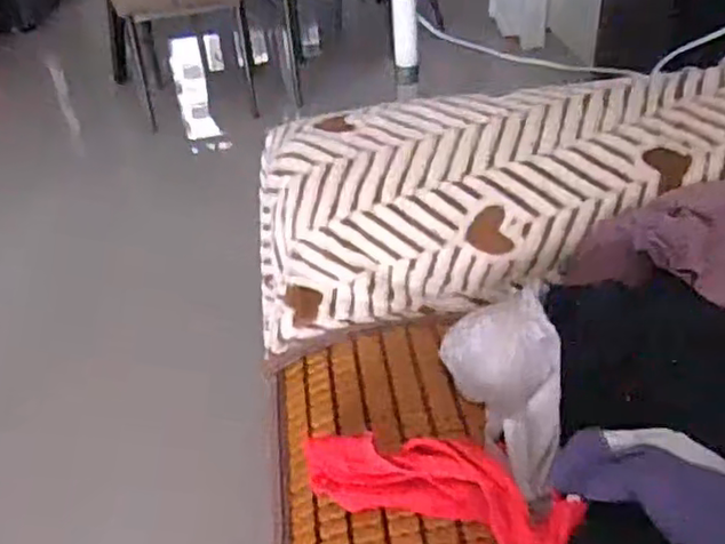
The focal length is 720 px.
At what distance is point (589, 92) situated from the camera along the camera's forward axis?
1.018 m

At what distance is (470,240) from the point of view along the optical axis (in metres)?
0.933

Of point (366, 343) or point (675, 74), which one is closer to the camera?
point (366, 343)

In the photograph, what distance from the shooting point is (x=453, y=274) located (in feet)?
3.100

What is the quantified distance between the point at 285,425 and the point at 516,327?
0.952ft

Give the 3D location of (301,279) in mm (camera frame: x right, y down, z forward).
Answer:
(-81, 10, 952)

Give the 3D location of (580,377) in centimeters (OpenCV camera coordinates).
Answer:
(28.1, 13.7, 95.1)

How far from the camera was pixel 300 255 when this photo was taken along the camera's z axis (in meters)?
0.947

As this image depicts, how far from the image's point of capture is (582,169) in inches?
36.96

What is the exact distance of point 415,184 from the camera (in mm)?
940

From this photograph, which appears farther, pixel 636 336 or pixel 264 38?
pixel 264 38

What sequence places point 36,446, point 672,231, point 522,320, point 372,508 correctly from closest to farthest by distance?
point 372,508, point 522,320, point 672,231, point 36,446

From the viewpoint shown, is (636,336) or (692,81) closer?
(636,336)

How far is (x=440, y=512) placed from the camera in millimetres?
686

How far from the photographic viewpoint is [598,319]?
3.062ft

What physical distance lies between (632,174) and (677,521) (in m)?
0.476

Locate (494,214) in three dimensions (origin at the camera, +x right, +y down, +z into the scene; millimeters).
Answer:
(167, -73, 930)

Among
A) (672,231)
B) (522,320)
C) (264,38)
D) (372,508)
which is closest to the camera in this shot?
(372,508)

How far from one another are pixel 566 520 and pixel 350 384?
1.052 feet

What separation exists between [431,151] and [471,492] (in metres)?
0.461

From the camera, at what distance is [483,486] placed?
0.664m

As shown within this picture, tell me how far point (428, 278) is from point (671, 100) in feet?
1.306

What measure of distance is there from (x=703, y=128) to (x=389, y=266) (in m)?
0.437
